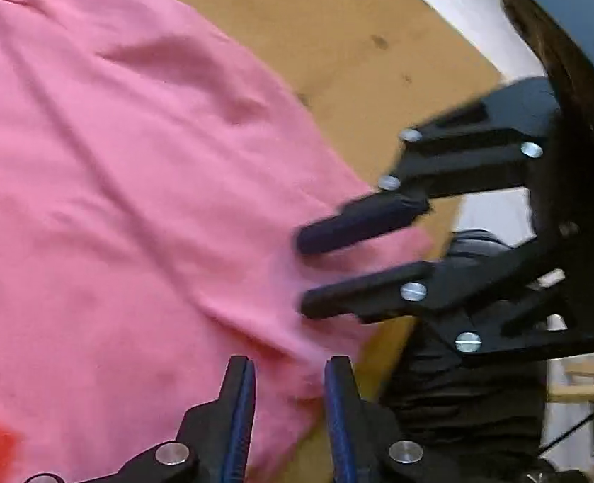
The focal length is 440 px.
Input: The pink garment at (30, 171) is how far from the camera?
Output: 15.0 centimetres
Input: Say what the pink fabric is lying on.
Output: A tan, wood-like surface
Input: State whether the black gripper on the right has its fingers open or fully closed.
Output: Open
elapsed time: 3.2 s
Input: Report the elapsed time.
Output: The elapsed time is 3.2 s.
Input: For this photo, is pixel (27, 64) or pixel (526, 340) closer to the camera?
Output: pixel (526, 340)
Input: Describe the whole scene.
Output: A large piece of pink fabric with some creases is spread over a tan, wood-like surface. Black gripper fingers with silver screws reach in from the right and from the bottom. A black ribbed object and a pale floor are visible at the right.
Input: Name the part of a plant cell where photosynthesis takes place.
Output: The chloroplast
